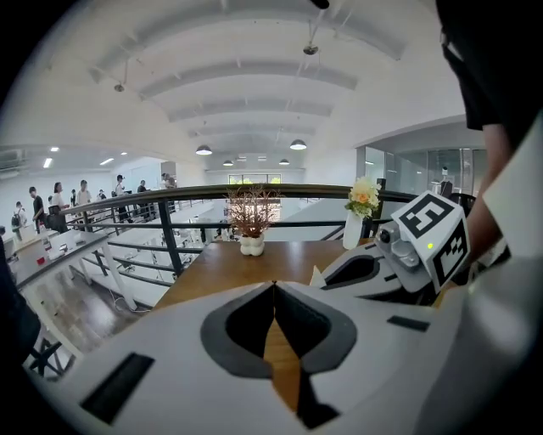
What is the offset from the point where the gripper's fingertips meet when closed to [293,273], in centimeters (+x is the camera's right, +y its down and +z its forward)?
(6.4, 13.1, 29.0)

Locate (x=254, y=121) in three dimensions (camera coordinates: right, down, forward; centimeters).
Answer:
(-63.6, -360.1, 404.8)

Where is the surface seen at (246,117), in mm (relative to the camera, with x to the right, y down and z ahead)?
(-913, -3583, 3821)

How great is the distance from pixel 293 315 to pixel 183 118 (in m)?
5.71

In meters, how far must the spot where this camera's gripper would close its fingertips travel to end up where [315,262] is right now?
0.40

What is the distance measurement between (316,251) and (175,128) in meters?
6.01

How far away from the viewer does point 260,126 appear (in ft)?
14.20

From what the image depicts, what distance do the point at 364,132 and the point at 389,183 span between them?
1.96 meters

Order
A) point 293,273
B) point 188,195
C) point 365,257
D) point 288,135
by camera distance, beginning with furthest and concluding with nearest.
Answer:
point 288,135 → point 188,195 → point 293,273 → point 365,257

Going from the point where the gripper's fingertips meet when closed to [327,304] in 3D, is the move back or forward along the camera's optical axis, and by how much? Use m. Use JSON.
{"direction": "back", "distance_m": 0.051}

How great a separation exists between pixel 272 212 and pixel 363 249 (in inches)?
15.24

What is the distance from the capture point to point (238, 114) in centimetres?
361.6

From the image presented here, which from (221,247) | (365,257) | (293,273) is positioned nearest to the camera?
(365,257)

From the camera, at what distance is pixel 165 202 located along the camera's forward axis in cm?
68.2

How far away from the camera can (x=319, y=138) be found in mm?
4622

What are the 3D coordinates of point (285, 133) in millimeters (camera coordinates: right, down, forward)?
(559, -3538, 4773)

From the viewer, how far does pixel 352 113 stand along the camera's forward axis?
253.4 centimetres

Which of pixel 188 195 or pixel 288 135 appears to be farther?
pixel 288 135

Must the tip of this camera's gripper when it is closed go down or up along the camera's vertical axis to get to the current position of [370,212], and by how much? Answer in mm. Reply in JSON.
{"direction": "up", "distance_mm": 73}

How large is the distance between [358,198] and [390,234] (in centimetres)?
38.0

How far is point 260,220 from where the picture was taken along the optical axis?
485 millimetres

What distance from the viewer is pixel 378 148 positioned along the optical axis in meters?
2.81

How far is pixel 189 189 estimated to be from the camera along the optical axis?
0.64 m

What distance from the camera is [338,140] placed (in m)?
3.52

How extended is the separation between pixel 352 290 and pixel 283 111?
501.3cm

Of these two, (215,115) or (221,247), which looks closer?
(221,247)
